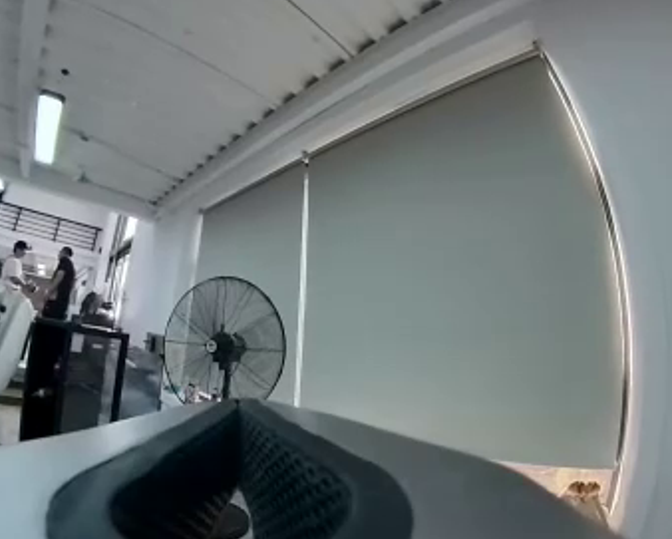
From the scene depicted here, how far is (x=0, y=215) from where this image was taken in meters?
3.255

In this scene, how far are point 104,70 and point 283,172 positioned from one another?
1.689m

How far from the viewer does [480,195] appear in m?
1.510

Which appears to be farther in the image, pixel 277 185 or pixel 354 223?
pixel 277 185

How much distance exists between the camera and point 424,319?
5.164ft

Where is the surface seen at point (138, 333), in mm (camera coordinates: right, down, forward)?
(-2659, 943, 3487)

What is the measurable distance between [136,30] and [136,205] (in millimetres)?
2869

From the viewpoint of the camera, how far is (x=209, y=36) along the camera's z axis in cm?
146.0

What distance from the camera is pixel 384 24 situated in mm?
1565

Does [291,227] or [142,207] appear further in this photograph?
[142,207]

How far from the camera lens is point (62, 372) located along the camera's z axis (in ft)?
3.789

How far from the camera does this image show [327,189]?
2.160 meters

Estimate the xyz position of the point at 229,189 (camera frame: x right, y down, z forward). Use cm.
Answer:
(-106.8, -82.8, 288.0)

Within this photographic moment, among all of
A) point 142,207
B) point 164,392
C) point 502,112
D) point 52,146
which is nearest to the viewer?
point 502,112

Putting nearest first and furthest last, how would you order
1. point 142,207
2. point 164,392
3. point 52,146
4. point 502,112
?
point 502,112 → point 52,146 → point 164,392 → point 142,207

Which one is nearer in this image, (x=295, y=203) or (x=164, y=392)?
(x=295, y=203)

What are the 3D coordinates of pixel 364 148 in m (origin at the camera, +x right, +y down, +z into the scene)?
(0.222, -0.818, 2.010)

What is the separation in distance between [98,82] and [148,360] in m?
2.718

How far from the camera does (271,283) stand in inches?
91.87

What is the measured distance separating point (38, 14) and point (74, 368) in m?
2.198

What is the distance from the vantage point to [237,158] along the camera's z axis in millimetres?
2529

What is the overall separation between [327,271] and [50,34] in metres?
2.540

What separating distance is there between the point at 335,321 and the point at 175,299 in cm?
204.7
